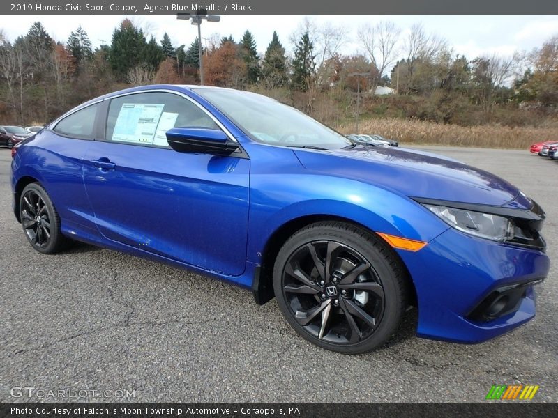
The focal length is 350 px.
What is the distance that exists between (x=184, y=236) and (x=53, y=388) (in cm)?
103

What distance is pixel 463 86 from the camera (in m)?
59.8

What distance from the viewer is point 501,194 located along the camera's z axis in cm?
185

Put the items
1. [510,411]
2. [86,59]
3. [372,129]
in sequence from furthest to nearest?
1. [86,59]
2. [372,129]
3. [510,411]

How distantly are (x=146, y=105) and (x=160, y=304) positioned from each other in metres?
1.47

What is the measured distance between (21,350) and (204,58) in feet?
169

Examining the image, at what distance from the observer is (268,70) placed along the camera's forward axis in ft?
168

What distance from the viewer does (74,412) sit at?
1.52m

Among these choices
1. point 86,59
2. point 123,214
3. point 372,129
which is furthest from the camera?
point 86,59

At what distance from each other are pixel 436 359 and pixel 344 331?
503mm

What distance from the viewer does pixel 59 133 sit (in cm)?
316

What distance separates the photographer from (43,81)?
1935 inches

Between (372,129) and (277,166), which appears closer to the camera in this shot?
(277,166)

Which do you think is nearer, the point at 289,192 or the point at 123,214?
the point at 289,192

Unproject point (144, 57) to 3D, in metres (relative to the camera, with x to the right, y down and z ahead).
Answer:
(-24.72, -27.79, 64.44)

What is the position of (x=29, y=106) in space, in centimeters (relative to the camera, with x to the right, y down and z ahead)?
(-3243, -1329, 4575)

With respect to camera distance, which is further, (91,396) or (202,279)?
(202,279)

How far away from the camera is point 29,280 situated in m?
2.78

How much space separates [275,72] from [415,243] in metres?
52.8

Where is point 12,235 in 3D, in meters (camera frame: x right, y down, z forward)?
(-2.98, 0.29, 3.94)

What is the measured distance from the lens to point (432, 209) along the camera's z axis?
164 centimetres

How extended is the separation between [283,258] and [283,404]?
71cm

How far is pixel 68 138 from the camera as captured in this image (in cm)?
301
